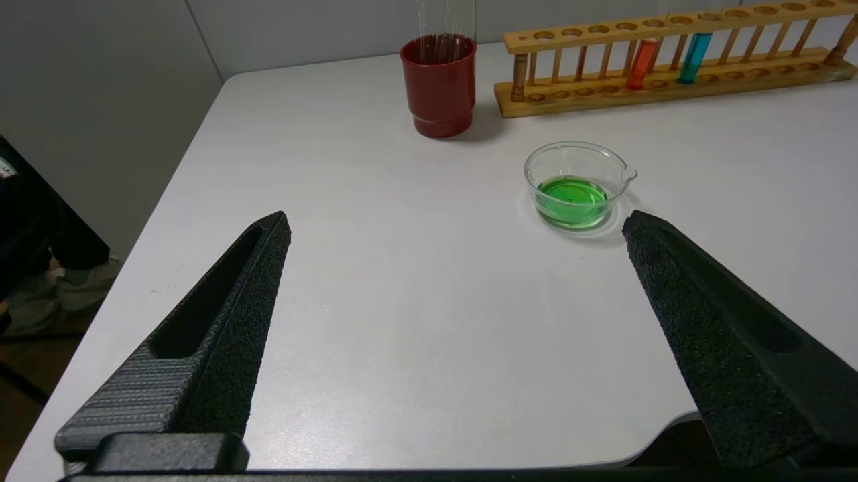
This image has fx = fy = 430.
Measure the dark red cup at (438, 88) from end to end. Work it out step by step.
Physical span ≈ 11.2 cm
Opposite edges: (438, 35), (438, 136)
Span in pixels = 136 - 35 = 101 px
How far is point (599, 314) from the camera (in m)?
0.315
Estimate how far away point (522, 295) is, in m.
0.334
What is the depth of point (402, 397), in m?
0.287
